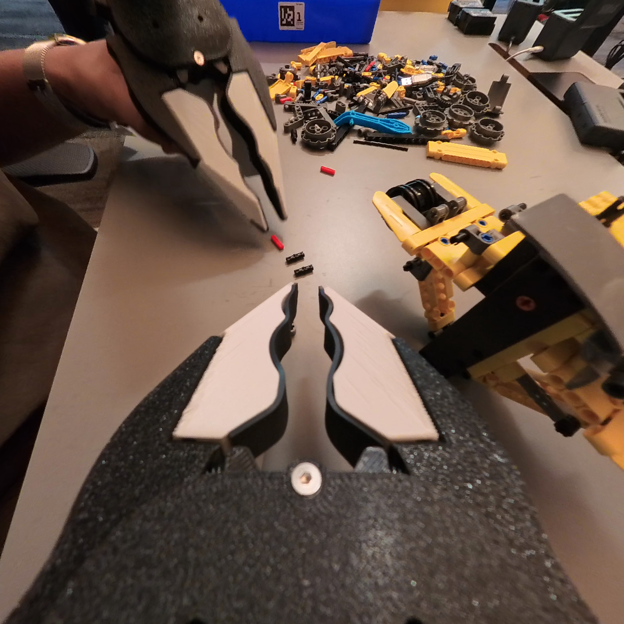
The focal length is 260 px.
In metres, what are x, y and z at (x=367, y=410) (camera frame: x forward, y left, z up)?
(0.070, -0.015, -0.026)

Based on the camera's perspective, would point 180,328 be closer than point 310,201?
Yes

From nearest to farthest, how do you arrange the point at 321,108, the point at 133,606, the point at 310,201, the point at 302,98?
1. the point at 133,606
2. the point at 310,201
3. the point at 321,108
4. the point at 302,98

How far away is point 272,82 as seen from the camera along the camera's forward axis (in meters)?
0.362

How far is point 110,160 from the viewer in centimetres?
137.2

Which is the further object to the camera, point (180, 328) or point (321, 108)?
point (321, 108)

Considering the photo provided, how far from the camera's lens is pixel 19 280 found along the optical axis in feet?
0.600

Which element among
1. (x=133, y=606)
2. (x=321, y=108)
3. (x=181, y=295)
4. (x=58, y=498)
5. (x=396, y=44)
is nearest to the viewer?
(x=133, y=606)

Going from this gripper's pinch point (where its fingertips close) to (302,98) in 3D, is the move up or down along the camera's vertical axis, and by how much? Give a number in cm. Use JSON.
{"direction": "up", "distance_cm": 26.6}

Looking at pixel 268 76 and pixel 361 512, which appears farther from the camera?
pixel 268 76

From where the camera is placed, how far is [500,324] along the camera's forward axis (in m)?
0.124

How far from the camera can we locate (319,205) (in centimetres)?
25.8

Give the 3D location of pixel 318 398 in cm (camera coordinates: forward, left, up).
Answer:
(17.2, -0.4, -5.7)

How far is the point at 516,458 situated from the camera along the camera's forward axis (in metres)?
0.161

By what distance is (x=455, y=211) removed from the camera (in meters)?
0.154

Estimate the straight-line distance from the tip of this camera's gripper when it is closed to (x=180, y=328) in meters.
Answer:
0.105

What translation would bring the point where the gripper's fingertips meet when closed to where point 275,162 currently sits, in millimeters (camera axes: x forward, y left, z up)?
(56, 29, 105)

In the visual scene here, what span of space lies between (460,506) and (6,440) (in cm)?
23.0

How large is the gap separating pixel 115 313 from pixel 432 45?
0.656 m

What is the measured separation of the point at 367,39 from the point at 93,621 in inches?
26.08

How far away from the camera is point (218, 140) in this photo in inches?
7.23

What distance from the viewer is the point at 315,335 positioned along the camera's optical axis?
193 mm

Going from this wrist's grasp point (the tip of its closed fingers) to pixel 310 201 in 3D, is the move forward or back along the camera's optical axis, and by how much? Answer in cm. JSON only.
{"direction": "forward", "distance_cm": 10.8}

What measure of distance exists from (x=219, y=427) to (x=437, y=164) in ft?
1.151

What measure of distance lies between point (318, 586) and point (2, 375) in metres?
0.219

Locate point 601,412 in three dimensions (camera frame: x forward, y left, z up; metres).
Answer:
(0.104, -0.115, -0.040)

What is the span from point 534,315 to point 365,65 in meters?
0.477
